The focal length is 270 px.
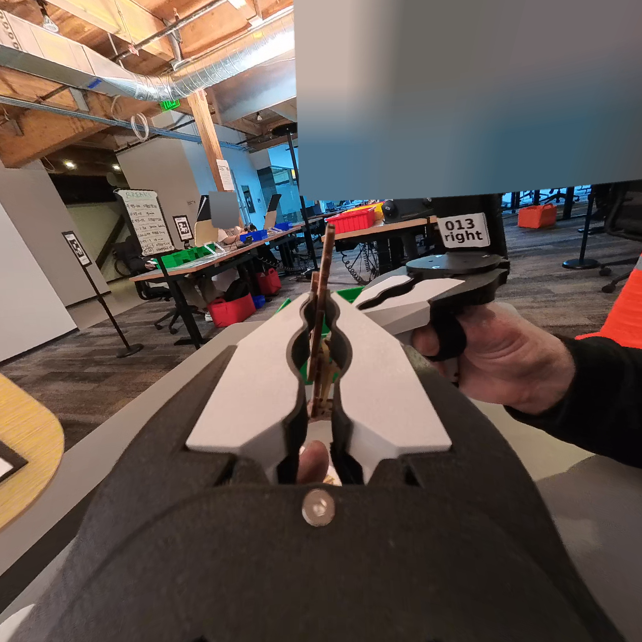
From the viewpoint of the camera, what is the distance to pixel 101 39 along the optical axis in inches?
132.15

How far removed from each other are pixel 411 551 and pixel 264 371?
0.06m

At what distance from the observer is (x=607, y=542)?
0.21 metres

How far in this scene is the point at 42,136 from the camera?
4731 mm

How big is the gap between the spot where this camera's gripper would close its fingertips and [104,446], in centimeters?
50.7

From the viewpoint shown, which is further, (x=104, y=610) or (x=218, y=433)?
(x=218, y=433)

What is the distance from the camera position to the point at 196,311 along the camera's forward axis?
327.7cm

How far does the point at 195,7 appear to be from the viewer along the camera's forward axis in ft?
10.61

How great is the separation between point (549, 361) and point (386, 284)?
134 millimetres

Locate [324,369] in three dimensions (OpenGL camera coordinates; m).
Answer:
(0.002, -0.027, -0.149)

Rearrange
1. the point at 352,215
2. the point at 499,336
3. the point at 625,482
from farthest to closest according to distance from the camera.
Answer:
the point at 352,215, the point at 625,482, the point at 499,336

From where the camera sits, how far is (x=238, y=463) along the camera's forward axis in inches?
2.35

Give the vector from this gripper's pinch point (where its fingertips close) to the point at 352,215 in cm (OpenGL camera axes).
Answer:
(19.4, 63.1, -149.9)

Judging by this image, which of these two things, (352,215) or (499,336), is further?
(352,215)

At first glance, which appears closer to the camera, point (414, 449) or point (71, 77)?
point (414, 449)

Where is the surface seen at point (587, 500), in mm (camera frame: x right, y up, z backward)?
(235, -158, -237)

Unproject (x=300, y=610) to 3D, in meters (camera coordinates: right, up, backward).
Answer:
(-0.003, -0.041, -0.038)

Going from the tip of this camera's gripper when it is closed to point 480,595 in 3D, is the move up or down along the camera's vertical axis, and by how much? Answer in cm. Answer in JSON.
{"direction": "down", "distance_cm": 5.6}

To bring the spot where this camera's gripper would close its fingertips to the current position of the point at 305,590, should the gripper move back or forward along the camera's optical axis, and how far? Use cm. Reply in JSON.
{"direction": "back", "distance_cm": 11.1}

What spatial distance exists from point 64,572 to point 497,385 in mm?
254

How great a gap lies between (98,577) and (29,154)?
25.919 feet

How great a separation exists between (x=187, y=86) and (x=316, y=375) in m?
4.82

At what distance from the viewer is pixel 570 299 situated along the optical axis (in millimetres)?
1920

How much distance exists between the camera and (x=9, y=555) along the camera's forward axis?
30.3 cm

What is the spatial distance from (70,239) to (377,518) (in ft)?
10.50

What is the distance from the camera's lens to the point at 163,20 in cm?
337.2

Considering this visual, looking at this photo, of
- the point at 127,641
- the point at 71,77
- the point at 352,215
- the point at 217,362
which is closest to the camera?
the point at 127,641
